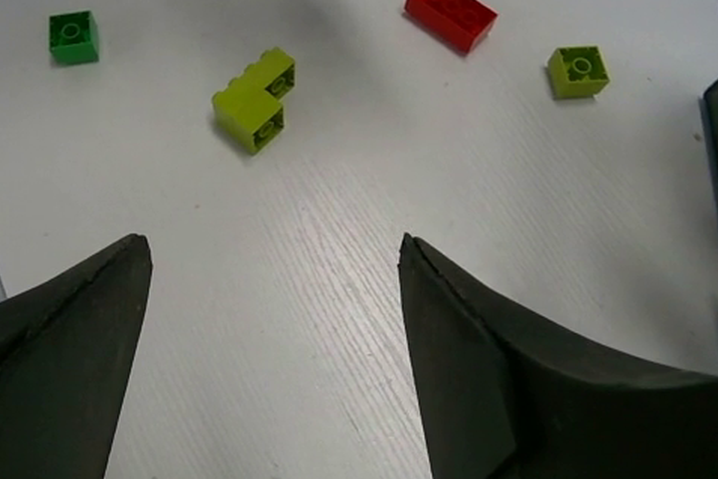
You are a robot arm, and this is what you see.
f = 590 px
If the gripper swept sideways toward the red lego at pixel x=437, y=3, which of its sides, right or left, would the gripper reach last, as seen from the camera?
right
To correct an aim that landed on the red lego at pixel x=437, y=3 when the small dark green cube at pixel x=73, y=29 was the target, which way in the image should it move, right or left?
left
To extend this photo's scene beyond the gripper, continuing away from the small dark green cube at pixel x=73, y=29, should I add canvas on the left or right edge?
right
